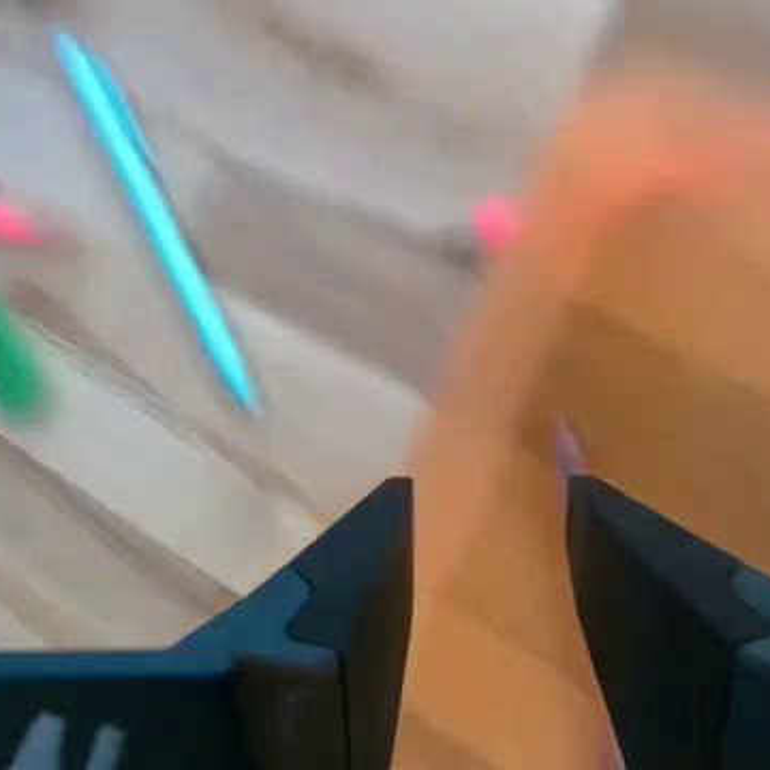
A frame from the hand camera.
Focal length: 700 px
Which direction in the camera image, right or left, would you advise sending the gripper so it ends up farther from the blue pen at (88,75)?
right
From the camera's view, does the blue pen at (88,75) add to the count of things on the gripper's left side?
yes
